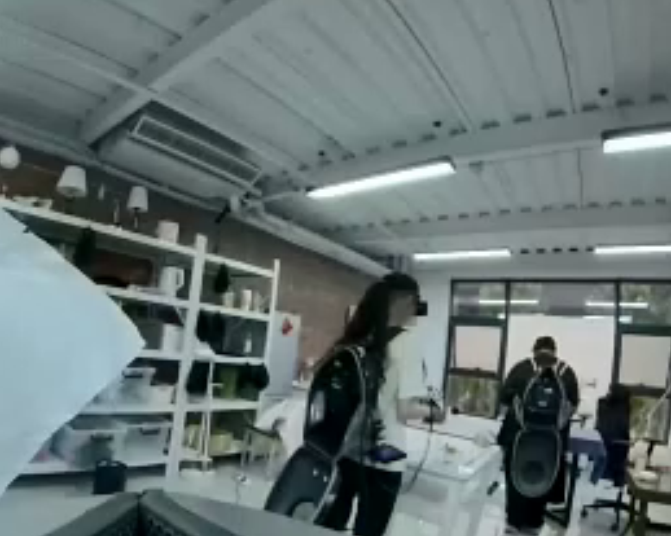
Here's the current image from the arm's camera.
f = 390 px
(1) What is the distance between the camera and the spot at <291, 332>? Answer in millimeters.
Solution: It's roughly 4112 mm from the lens.
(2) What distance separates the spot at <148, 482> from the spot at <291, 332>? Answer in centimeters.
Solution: They're about 209.3 cm apart.
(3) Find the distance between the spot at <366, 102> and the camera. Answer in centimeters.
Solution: Looks like 284.3 cm.
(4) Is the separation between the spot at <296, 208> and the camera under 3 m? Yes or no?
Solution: no
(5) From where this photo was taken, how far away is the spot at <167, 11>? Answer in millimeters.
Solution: Roughly 1794 mm from the viewpoint.
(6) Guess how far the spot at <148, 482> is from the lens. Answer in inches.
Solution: 96.4 in, roughly.
